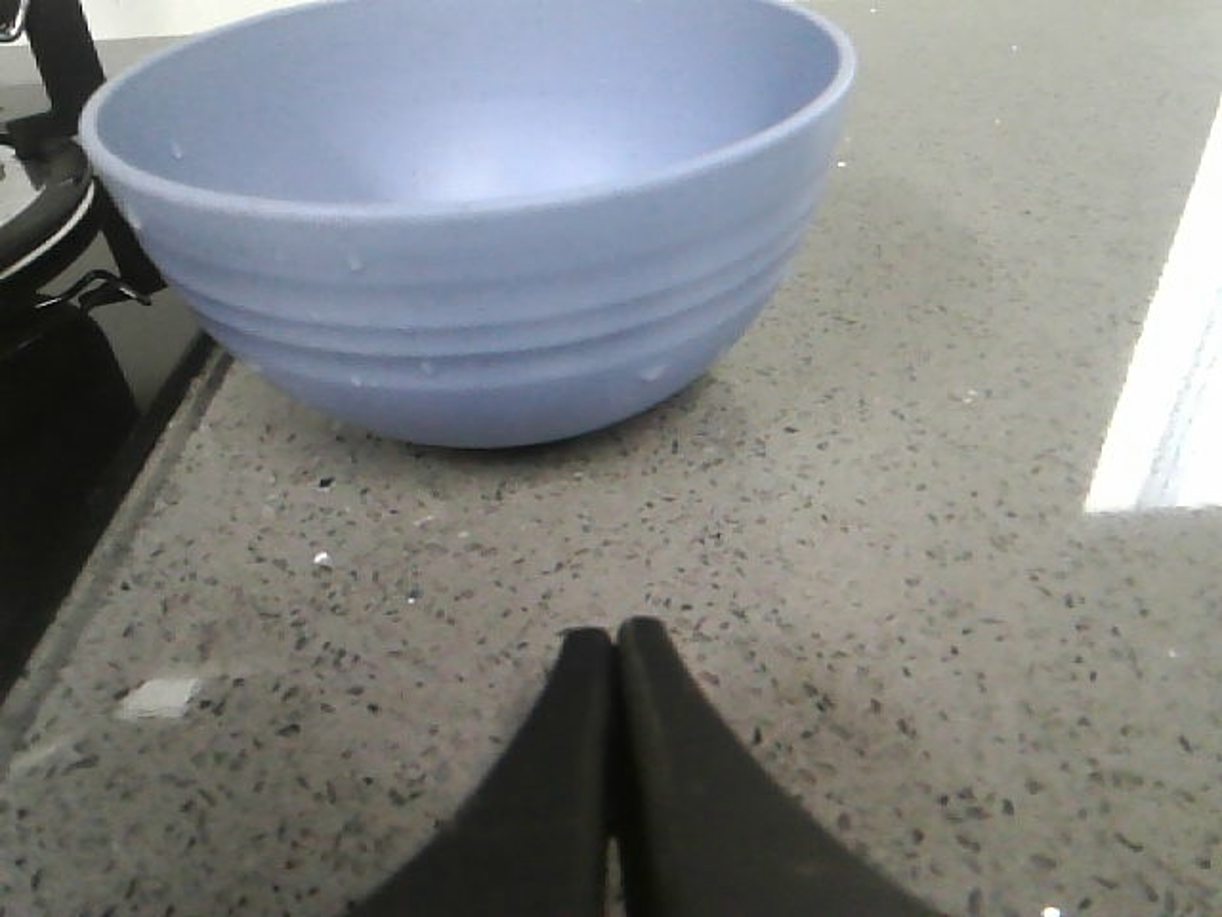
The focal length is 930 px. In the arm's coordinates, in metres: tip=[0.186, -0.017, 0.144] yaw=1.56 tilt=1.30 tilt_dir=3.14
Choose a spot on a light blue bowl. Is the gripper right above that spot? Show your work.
Light blue bowl: at (480, 230)
Going straight down, the gripper lands at: (636, 834)
Error right in the picture ≈ -0.017 m
Error up in the picture ≈ 0.049 m
Picture right, in the arm's axes = (cos(yaw), sin(yaw)) = (cos(1.56), sin(1.56)) = (0.011, 1.000)
Picture up, in the arm's axes = (-sin(yaw), cos(yaw)) = (-1.000, 0.011)
Move = error right * picture right + error up * picture up = -0.017 * (0.011, 1.000) + 0.049 * (-1.000, 0.011) = (-0.049, -0.016) m
New position = tip + move = (0.186, -0.017) + (-0.049, -0.016) = (0.137, -0.033) m
Distance to move = sqrt((-0.049)^2 + (-0.016)^2) = 0.052 m
Lined up (within 0.02 m)? 0.052 >= 0.02, so no
